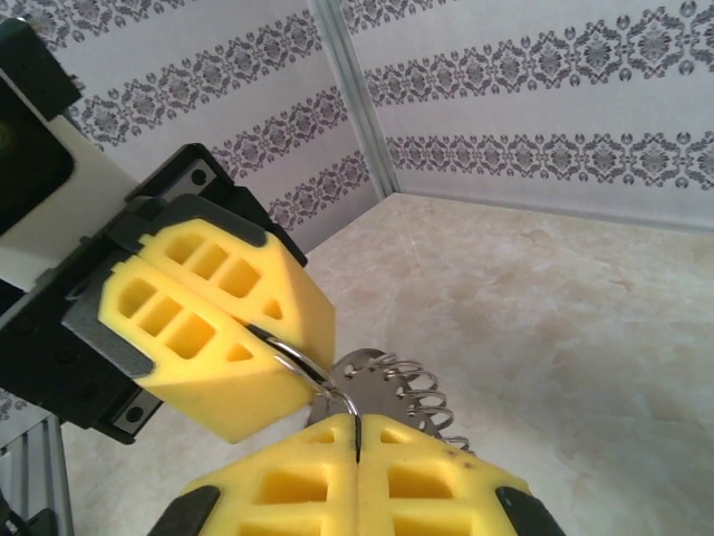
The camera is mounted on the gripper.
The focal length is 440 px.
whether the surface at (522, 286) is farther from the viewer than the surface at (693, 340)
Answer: Yes
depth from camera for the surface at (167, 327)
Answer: 11.2 cm
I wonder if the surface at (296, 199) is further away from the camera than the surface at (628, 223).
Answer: Yes
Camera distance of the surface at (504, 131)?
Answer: 66.9 cm
